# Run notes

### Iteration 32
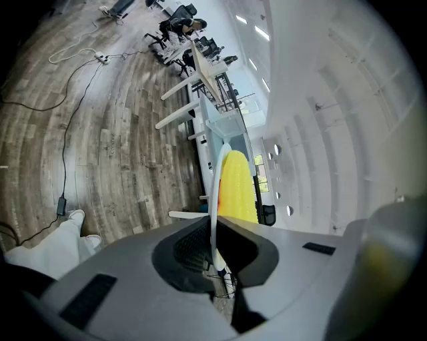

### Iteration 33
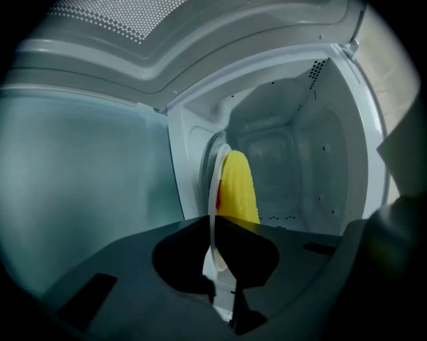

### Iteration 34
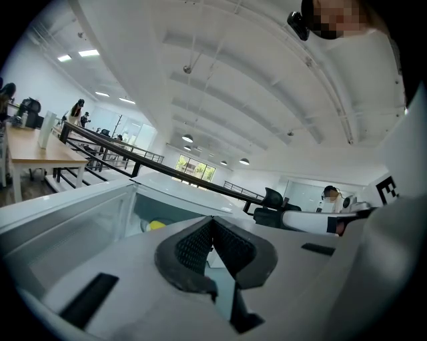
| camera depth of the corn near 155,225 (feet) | 1.1 |
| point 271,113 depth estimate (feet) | 10.4 |
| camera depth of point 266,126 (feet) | 12.5 |
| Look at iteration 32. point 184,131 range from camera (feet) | 5.6 |
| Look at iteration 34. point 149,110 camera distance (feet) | 9.9 |
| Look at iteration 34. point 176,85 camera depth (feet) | 10.2 |
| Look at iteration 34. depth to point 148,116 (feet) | 10.7 |
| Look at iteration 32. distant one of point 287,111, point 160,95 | point 287,111 |
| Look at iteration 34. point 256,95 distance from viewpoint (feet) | 8.8 |
